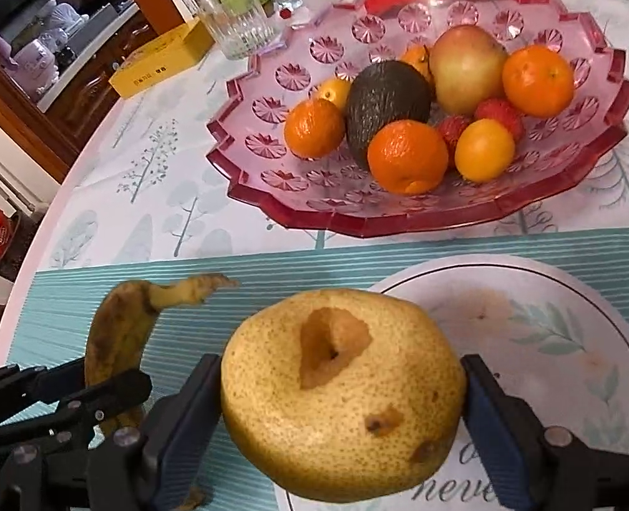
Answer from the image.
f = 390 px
<question>How far from the spot at pixel (388,151) is the spot at pixel (319,418)? Give it in centimetres. Roughly is fine.</question>
<answer>15</answer>
<question>How far from the spot at pixel (112,352) is the spot at pixel (102,506)? Give it in centimetres. Roughly is fine.</question>
<answer>13</answer>
<question>How far from the spot at pixel (60,116) is the spot at pixel (332,95)? Give it in centimetres. Roughly is fine.</question>
<answer>134</answer>
<question>For this image, determine the depth of the spot at pixel (226,364). Give it in centimetres. Roughly is fine.</question>
<answer>10</answer>
<question>please estimate depth for the spot at pixel (102,506)
Give it in centimetres. Roughly is fine.</question>
<answer>5</answer>
<question>Which one's further back, the spot at pixel (332,95) or the spot at pixel (388,151)?</question>
<answer>spot at pixel (332,95)</answer>
<question>The spot at pixel (112,352) is how far from the camera? Give it in centimetres. Roughly is fine.</question>
<answer>17</answer>
